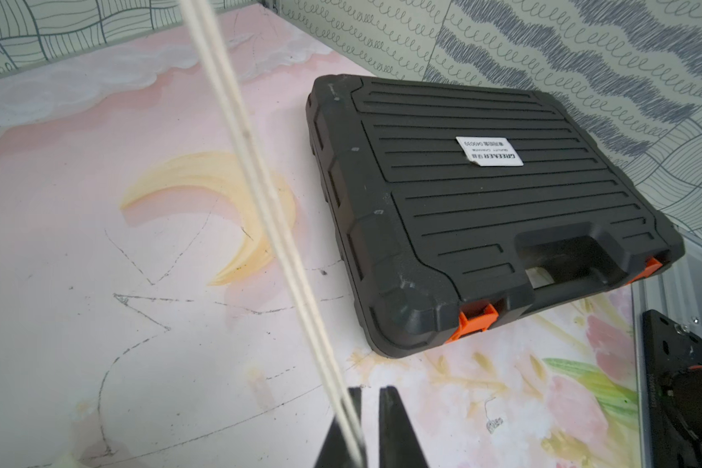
<question>How should I move, left or right, to get my gripper in line with the painted moon at (191, 174)? Answer in a sentence.</question>
<answer>Measured against the claw, the painted moon at (191, 174) lies left.</answer>
<question>How much approach distance remains between the fingertips and the painted moon at (191, 174) in centimetres? Answer in a sentence.</question>
<answer>Moving straight along its axis, the tool tip reaches the level of the painted moon at (191, 174) after 22.3 centimetres.</answer>
<question>by how far is the painted moon at (191, 174) above or below the gripper axis in the wrist cam image
Use centimetres. Answer in a sentence.</question>
<answer>To line the gripper up with the painted moon at (191, 174) in its own frame, it must move 1.8 centimetres up.</answer>
